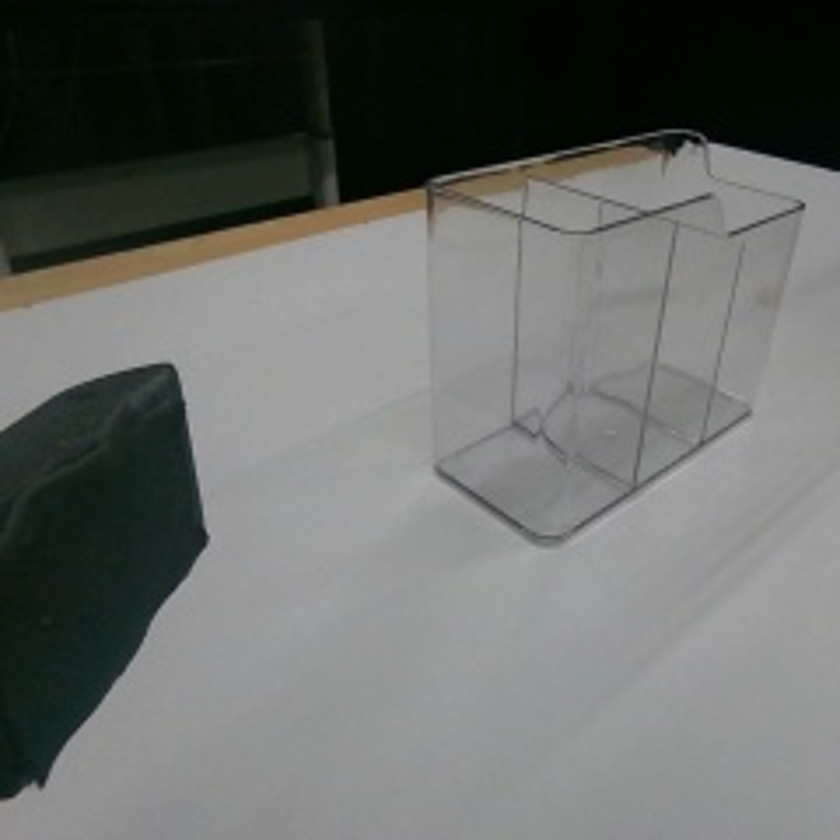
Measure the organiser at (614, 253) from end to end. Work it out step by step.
Actual size ≈ 12.7 cm
Edges: (613, 143), (622, 500)
Apparent size = sqrt((622 - 613)^2 + (500 - 143)^2) = 357 px
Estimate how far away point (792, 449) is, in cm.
29.0
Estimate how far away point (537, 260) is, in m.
0.199
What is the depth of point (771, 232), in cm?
25.2
